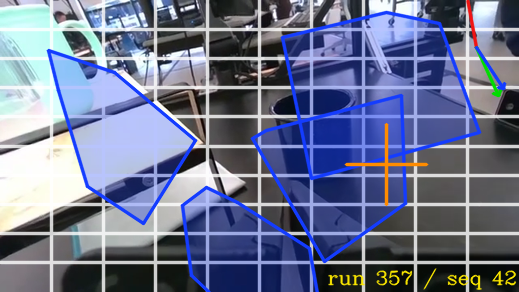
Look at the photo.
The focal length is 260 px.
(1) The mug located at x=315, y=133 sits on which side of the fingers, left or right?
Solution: right
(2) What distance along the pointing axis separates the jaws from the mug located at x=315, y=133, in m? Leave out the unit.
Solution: 0.171
